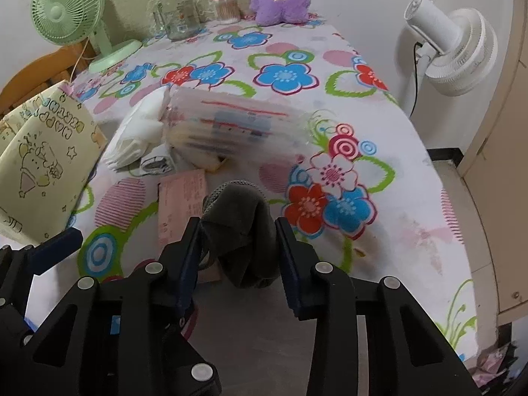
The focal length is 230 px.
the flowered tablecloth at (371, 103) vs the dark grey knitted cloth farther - the flowered tablecloth
